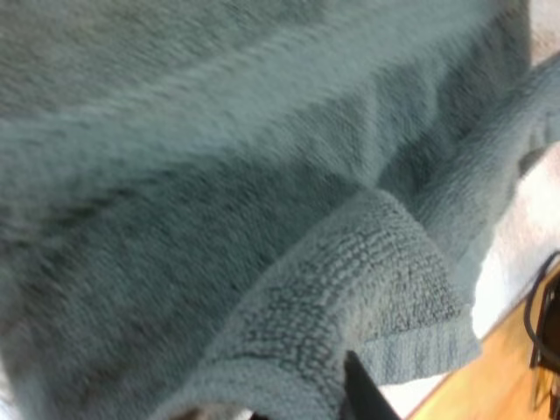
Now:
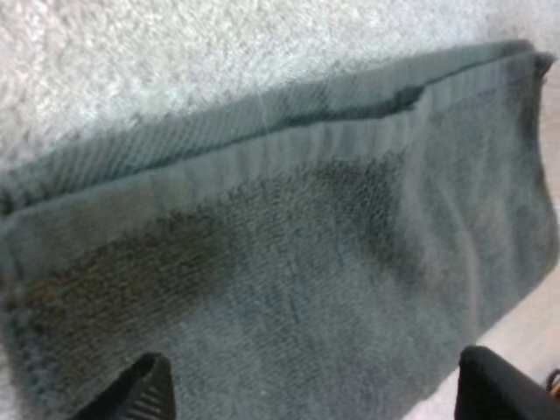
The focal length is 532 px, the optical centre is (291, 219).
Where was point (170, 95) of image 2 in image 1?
out of view
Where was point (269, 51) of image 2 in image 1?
out of view
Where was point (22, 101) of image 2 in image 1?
out of view
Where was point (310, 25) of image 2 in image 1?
out of view
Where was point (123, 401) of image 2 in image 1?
on the gripper
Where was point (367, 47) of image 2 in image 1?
out of view
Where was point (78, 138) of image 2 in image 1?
out of view
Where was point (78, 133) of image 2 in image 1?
out of view
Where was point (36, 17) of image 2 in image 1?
out of view
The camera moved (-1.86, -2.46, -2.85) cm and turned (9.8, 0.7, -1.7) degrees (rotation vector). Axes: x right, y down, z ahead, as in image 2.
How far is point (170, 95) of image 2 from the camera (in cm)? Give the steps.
In image 1: out of view, so can't triangulate
Depth by eye ≈ 14.6 cm
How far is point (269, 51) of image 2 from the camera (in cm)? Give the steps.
In image 1: out of view, so can't triangulate
Depth by eye ≈ 16.9 cm
